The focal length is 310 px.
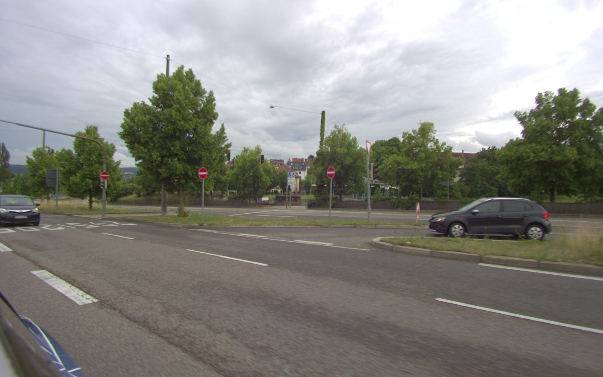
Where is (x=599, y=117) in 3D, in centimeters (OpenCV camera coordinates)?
(2274, -510, 2354)

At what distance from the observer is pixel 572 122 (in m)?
23.1

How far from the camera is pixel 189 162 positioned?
21.8 metres

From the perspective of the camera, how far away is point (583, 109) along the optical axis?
2323cm

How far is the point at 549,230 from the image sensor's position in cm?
1057

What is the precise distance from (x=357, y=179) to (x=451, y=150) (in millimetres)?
10131

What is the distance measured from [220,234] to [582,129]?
2636 centimetres

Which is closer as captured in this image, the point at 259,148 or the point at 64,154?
the point at 64,154

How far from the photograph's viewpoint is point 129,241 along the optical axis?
10.4m

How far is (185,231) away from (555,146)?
25.8m

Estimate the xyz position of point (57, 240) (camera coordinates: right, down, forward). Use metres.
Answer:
(-8.34, 1.79, 10.94)

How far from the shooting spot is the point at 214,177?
21.9m

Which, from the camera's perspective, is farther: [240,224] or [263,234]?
[240,224]

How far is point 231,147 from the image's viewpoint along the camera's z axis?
21811 millimetres

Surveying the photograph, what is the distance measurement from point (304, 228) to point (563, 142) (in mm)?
23463

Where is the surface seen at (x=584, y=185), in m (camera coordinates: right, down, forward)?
(21.36, -0.17, 23.23)

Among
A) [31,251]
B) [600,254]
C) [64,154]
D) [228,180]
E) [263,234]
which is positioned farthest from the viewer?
[228,180]

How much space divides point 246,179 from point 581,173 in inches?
1404

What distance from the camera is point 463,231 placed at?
37.2 ft

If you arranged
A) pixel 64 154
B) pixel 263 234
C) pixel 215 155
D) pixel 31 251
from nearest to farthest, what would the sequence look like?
pixel 31 251
pixel 263 234
pixel 215 155
pixel 64 154

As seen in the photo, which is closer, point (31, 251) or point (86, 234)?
point (31, 251)

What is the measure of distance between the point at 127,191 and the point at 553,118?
82.0 m

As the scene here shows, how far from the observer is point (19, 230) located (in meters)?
14.8
